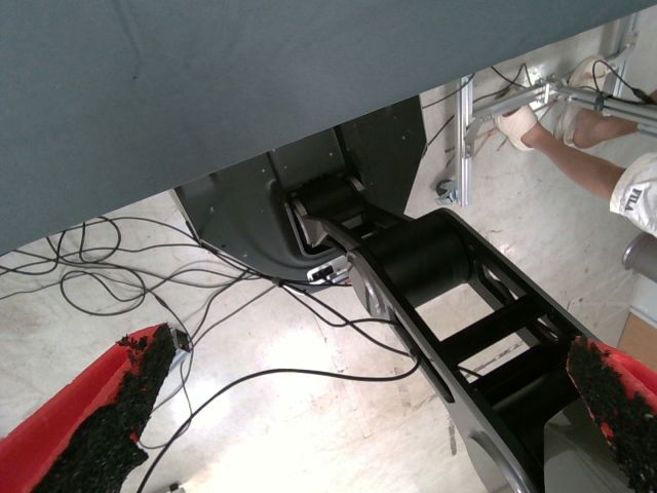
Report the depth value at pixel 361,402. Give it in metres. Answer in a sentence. The z-distance from the camera to pixel 361,402 is 1.95 meters.
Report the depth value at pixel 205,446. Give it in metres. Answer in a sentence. The z-distance from the camera to pixel 205,446 is 1.66 meters.
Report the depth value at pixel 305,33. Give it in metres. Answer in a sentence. The z-distance from the camera to pixel 305,33 is 0.25 meters.
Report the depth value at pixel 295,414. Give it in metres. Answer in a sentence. The z-distance from the camera to pixel 295,414 is 1.79 meters.
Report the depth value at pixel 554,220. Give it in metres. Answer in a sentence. The z-distance from the camera to pixel 554,220 is 1.92 meters.
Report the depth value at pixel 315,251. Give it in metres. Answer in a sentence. The z-distance from the camera to pixel 315,251 is 1.06 meters.
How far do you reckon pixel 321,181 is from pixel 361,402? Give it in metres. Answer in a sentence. Measured point to point, pixel 321,181 and pixel 361,402 are 1.35 meters apart.
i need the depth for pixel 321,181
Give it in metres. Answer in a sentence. The camera is separated from pixel 321,181 by 0.97 meters.
